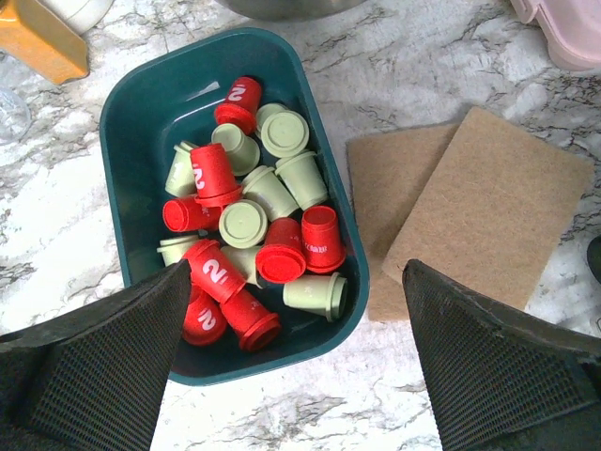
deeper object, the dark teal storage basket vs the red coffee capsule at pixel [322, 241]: the dark teal storage basket
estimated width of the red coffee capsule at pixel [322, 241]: 27 mm
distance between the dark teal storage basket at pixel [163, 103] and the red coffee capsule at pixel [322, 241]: 189 mm
